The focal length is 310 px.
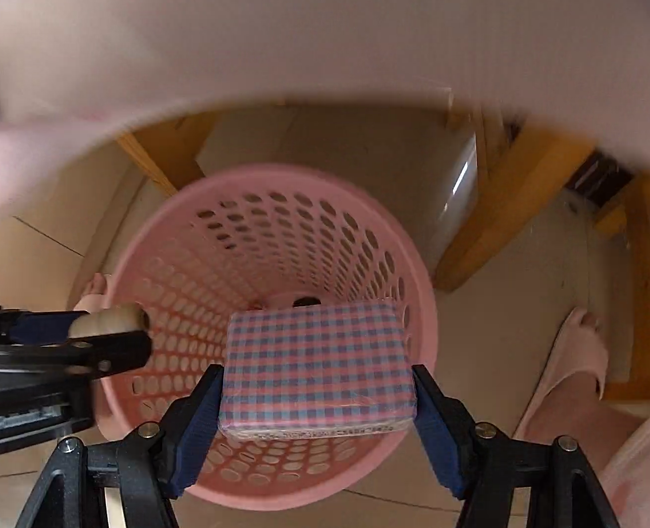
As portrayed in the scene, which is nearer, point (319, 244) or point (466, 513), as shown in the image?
point (466, 513)

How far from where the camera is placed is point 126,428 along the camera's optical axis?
6.19 inches

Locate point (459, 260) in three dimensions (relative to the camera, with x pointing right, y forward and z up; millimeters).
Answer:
(148, 312, 6)

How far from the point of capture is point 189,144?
11.59 inches

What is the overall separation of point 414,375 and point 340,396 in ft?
0.096

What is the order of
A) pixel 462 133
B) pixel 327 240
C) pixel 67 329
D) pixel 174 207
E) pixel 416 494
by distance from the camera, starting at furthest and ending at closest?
1. pixel 462 133
2. pixel 416 494
3. pixel 327 240
4. pixel 174 207
5. pixel 67 329

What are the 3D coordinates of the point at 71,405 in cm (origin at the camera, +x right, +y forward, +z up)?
(-7.4, 5.8, -3.9)

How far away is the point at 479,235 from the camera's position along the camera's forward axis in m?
0.254

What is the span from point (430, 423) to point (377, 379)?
25 mm

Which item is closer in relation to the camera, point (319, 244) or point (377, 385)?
point (377, 385)

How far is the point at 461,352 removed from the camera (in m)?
0.372

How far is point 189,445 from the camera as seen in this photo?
0.225 ft

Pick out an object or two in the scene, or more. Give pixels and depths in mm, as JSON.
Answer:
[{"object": "pink-and-blue checked packet", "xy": [318, 362], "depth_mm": 106}]

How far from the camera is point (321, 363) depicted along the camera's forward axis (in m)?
0.106

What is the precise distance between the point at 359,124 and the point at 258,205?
1.189 ft

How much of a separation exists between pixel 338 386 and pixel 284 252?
0.238 m

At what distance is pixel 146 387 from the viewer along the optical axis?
207 mm

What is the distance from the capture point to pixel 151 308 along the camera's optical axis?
9.40 inches
